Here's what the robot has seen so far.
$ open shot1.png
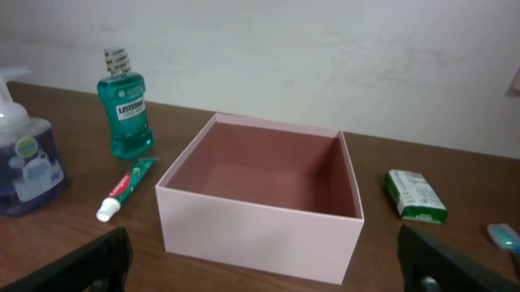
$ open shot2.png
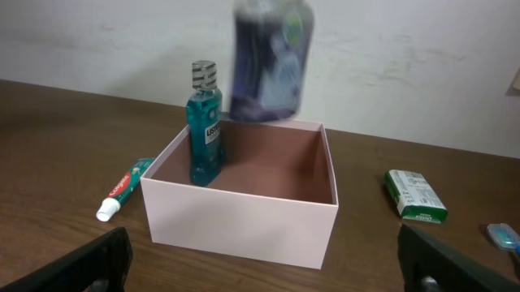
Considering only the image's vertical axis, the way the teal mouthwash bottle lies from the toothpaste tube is up.
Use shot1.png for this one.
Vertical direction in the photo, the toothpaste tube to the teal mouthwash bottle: up.
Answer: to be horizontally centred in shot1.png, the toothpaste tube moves right.
